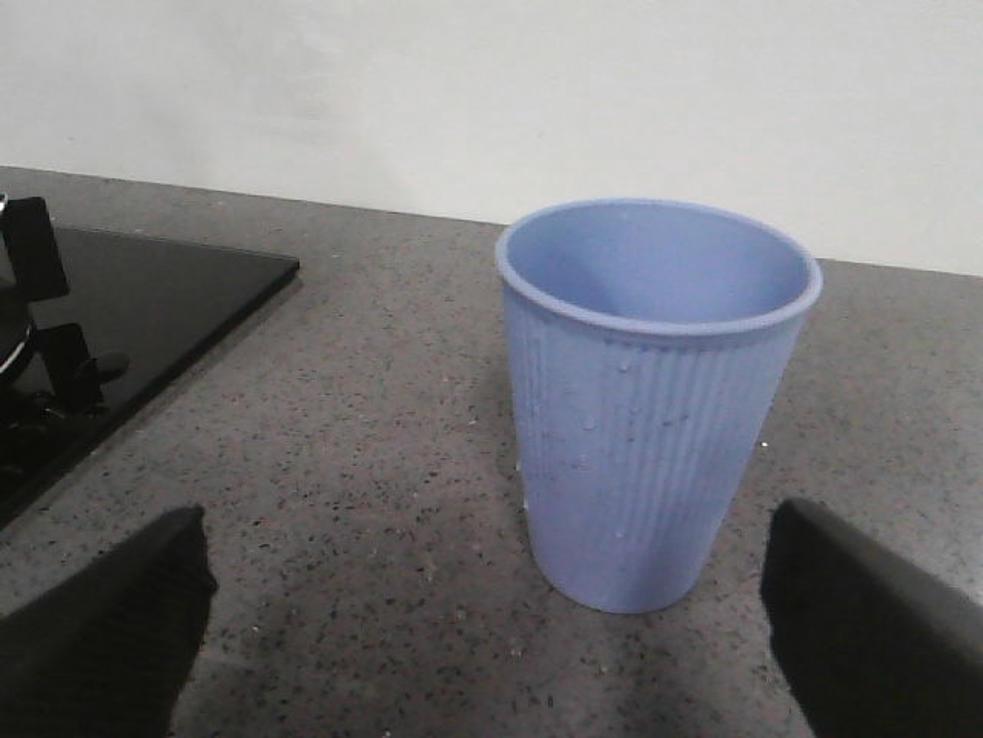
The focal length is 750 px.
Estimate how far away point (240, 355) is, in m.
0.36
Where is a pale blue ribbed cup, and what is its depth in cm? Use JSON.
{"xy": [612, 285], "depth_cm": 23.8}
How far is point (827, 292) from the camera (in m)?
0.41
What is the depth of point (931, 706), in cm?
7.8
